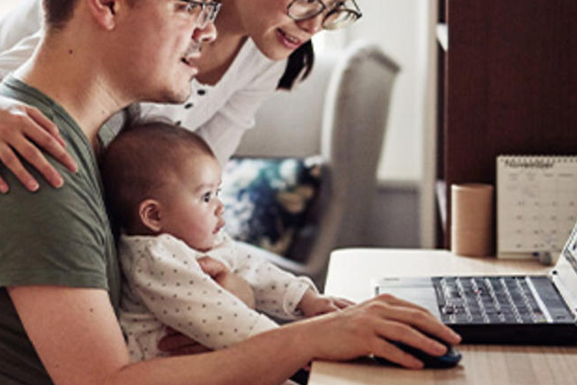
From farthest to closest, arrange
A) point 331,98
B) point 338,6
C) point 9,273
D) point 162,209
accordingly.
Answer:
1. point 331,98
2. point 338,6
3. point 162,209
4. point 9,273

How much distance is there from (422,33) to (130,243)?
186cm

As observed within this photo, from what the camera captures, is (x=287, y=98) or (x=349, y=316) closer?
(x=349, y=316)

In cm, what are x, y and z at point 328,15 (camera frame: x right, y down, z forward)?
(6, -26, 211)

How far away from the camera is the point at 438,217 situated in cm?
321

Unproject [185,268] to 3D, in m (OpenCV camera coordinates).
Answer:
(-0.12, 0.09, 1.65)

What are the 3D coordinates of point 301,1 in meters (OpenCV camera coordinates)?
(0.02, -0.28, 2.08)

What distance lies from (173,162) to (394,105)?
8.24ft

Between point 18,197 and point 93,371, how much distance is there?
0.20 meters

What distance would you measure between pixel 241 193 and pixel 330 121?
11.7 inches

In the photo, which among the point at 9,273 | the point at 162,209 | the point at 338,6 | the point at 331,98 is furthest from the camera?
the point at 331,98

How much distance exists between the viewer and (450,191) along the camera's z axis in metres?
2.41

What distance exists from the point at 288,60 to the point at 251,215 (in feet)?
4.42

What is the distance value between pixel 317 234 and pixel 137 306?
2029 millimetres

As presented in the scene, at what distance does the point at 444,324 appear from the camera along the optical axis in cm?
167

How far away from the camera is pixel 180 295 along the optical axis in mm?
1635

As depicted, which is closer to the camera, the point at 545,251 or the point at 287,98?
the point at 545,251

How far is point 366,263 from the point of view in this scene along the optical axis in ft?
7.46

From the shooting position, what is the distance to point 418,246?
408cm

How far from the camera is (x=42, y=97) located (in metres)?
1.60

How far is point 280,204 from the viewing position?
3.71 meters

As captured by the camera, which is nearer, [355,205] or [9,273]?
[9,273]

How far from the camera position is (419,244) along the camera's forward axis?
13.4 ft
